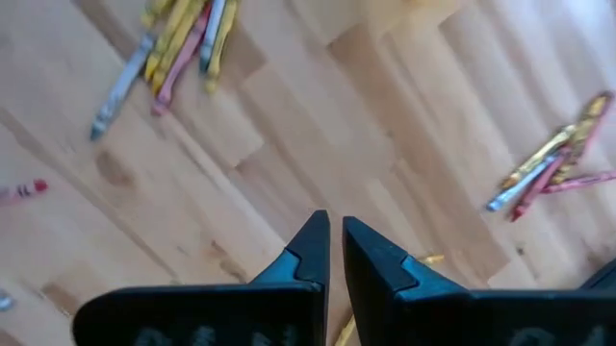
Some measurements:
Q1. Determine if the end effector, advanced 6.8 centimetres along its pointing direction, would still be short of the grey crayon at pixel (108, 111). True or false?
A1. True.

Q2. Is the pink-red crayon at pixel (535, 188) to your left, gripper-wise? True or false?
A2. False.

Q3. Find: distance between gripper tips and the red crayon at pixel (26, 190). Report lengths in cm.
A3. 26.4

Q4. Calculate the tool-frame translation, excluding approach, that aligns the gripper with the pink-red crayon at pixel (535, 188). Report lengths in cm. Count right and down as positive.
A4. (21.3, 6.9)

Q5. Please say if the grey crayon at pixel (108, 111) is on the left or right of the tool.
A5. left

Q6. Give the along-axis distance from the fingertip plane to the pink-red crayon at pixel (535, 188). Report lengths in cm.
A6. 19.1

